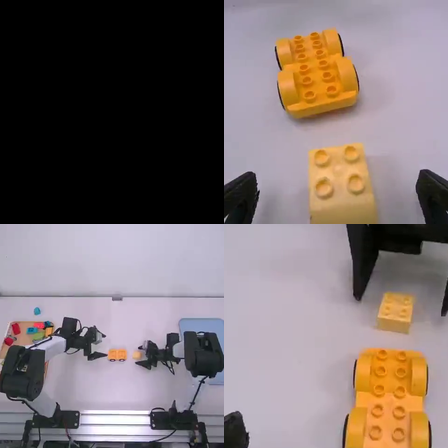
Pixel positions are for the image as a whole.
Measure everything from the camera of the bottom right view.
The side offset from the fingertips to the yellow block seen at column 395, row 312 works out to 19mm right.
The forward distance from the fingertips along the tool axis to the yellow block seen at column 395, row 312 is 171mm.
